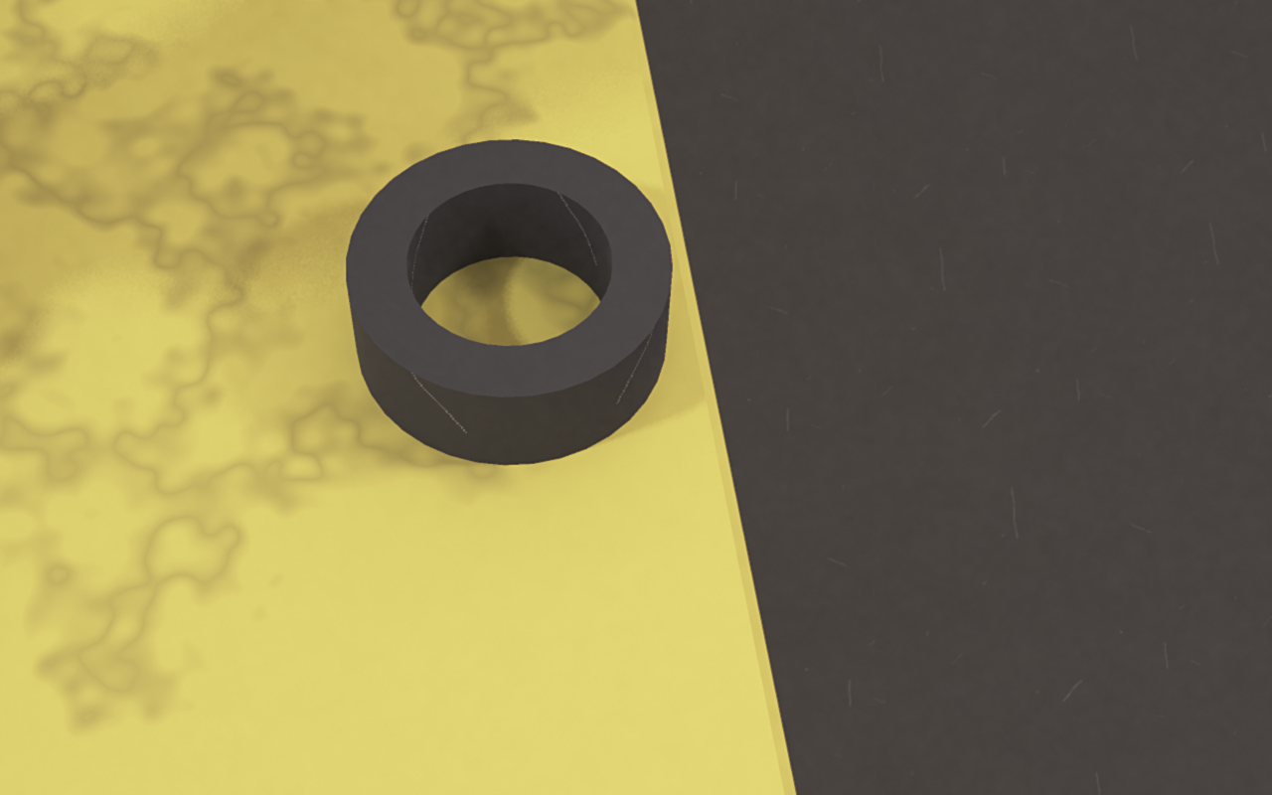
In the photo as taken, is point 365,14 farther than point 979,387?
No

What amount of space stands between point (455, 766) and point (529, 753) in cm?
1.1

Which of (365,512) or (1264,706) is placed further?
(1264,706)

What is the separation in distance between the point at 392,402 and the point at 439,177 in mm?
38

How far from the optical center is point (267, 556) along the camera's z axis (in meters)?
0.286

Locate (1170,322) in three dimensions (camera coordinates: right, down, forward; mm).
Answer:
(316, -44, 1124)

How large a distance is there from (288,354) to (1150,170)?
971 millimetres

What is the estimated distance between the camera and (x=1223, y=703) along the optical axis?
987 millimetres

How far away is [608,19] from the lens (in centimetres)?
35.2

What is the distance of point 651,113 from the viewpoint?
13.38 inches

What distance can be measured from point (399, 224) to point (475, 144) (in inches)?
0.79

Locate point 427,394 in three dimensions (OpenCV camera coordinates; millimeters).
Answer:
(-31, -1, 285)

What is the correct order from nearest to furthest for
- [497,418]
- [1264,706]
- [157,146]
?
[497,418] < [157,146] < [1264,706]

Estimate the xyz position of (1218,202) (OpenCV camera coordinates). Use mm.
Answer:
(361, -121, 1178)

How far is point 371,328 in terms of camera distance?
0.942 ft

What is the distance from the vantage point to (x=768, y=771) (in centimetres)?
27.0

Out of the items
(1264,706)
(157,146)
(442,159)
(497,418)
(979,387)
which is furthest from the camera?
(979,387)

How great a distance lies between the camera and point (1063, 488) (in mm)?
1057

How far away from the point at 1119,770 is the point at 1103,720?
0.028m

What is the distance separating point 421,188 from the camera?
30.3cm

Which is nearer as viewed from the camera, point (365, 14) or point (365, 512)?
point (365, 512)

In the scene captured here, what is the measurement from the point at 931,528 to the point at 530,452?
0.769m

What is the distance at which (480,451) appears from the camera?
294 mm
